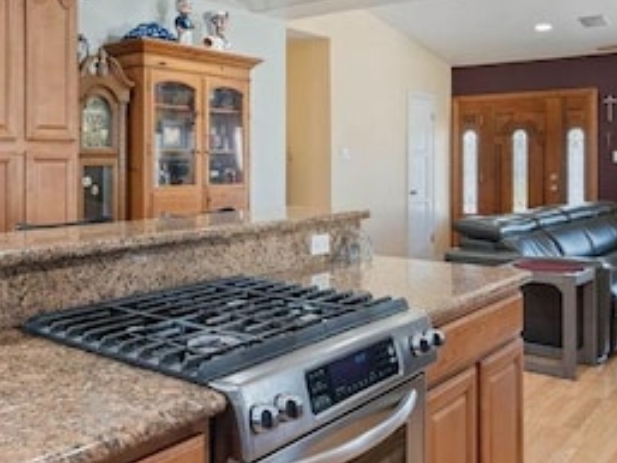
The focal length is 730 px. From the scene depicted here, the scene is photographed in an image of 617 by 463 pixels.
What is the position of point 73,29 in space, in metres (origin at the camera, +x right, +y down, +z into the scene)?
(-1.23, -1.05, 3.58)

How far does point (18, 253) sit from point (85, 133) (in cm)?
255

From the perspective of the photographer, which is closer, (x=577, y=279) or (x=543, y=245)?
(x=577, y=279)

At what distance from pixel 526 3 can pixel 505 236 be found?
2868mm

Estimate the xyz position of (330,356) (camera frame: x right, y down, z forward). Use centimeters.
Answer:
(3, 23, 141)

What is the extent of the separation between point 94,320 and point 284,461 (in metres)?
0.51

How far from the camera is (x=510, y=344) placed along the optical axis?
245 cm

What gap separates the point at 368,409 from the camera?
1516mm

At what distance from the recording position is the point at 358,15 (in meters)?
7.13

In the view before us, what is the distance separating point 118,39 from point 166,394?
3.52m

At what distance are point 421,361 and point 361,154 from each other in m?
5.84

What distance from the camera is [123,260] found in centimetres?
180

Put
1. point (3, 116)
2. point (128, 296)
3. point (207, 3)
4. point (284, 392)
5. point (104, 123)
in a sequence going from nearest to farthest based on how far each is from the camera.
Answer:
point (284, 392) < point (128, 296) < point (3, 116) < point (104, 123) < point (207, 3)

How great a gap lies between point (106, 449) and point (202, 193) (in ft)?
11.8

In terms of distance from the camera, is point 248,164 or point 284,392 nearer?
point 284,392

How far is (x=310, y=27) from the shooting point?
21.1 feet

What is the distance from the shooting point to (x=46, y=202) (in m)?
3.53

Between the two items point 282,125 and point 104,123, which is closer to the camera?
point 104,123

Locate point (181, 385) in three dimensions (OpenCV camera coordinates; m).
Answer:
(-0.21, 0.25, 1.21)

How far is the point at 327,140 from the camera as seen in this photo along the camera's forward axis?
6.89 m

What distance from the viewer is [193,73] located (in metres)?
4.40

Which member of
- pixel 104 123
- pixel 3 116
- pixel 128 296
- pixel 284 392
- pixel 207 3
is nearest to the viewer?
pixel 284 392

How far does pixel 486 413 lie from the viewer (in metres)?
2.27
